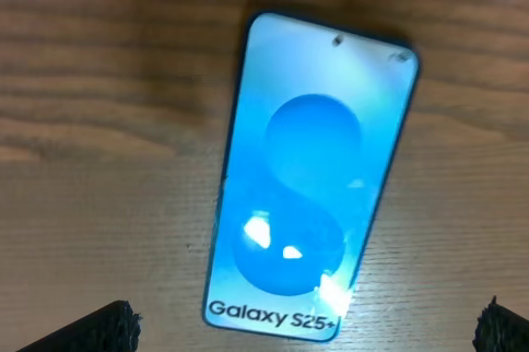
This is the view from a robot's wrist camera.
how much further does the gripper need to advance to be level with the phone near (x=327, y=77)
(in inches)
3.3 in.
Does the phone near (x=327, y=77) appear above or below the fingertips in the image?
Above.
